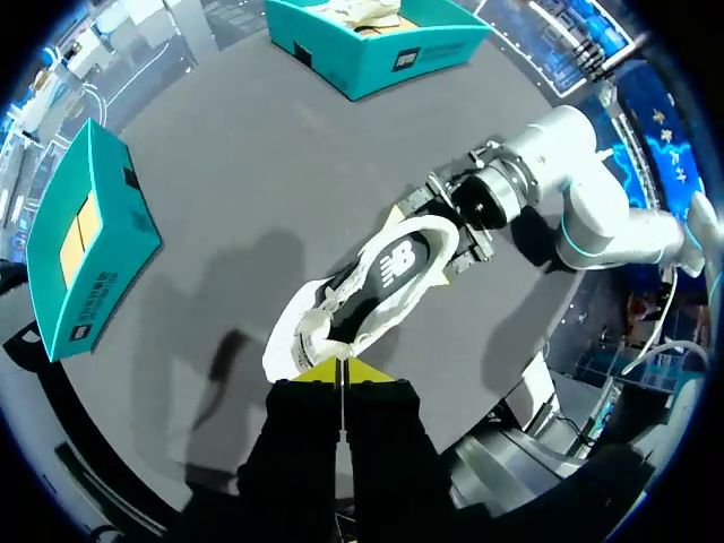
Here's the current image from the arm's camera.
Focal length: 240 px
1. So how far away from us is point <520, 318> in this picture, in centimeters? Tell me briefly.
Looking through the camera, point <520, 318> is about 36.7 centimeters away.
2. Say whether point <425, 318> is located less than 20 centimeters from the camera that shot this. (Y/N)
N.
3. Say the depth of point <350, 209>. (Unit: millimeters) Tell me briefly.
Looking through the camera, point <350, 209> is about 336 millimeters away.
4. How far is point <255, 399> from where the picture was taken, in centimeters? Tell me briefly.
In this image, the depth of point <255, 399> is roughly 31.1 centimeters.
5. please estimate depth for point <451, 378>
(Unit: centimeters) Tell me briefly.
From where the picture was taken, point <451, 378> is about 34.8 centimeters away.
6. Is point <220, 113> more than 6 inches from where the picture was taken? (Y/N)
Y.
